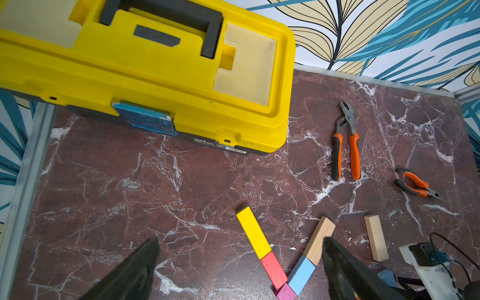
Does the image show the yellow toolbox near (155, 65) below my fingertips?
no
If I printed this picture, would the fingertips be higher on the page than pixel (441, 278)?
yes
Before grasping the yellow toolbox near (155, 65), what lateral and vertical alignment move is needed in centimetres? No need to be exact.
9 cm left; 8 cm up
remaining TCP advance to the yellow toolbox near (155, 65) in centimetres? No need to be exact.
14 cm
